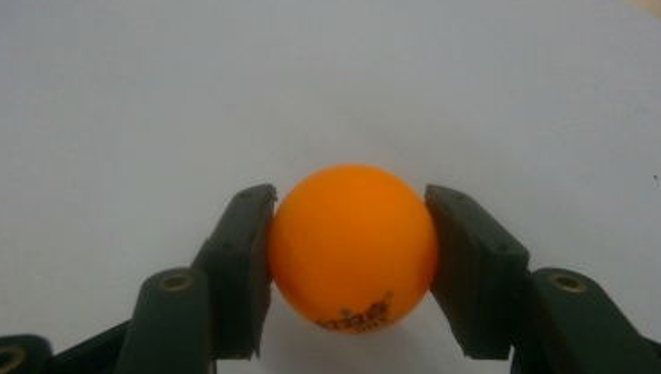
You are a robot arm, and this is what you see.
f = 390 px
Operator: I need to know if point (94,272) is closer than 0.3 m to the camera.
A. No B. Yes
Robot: B
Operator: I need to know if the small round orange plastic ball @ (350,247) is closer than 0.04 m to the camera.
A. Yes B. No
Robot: B
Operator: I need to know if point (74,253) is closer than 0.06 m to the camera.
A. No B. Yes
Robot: A
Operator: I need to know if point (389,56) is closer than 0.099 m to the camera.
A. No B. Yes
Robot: A
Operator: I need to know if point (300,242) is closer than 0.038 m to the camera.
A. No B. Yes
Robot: A
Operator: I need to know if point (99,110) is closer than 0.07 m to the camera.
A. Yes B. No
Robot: B
